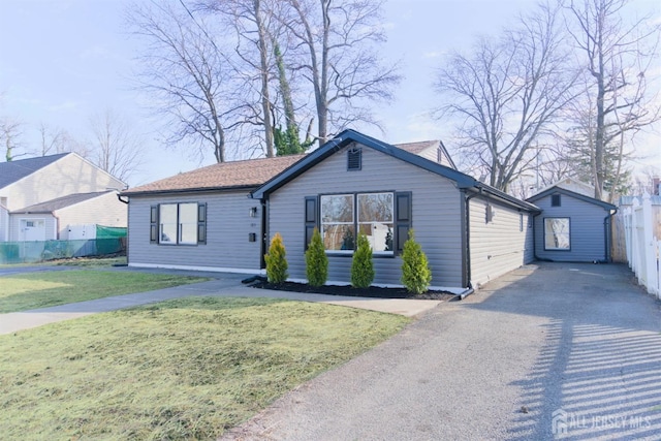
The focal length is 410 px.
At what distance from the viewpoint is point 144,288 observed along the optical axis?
9.77m

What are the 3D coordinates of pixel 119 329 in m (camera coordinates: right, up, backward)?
(-2.96, -1.53, -5.71)

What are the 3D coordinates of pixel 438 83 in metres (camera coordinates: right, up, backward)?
(7.26, 9.24, -27.44)

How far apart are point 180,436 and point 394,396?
171 cm

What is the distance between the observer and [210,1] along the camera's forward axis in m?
21.0

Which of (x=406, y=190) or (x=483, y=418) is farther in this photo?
(x=406, y=190)

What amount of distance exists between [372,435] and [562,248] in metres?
18.5

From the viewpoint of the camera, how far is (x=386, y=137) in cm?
2508

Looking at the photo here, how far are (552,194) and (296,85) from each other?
1521 centimetres

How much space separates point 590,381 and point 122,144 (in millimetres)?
45922

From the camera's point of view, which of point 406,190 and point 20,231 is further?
point 20,231

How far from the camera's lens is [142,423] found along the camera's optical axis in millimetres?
2967

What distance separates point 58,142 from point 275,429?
163 feet

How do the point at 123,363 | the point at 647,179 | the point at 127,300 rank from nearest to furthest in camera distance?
the point at 123,363
the point at 127,300
the point at 647,179

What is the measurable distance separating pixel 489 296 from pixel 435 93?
22078 mm

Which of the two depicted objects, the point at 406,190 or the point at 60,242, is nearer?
the point at 406,190

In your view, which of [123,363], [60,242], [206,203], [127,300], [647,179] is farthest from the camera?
[647,179]

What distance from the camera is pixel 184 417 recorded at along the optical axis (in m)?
3.06

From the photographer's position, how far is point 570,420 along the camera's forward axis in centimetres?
295

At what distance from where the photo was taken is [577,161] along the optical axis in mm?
25531

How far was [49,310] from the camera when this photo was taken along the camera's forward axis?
7.18 m

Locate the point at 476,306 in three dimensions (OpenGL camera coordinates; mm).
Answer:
(2670, -1566, -7449)

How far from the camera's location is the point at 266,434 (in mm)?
2840
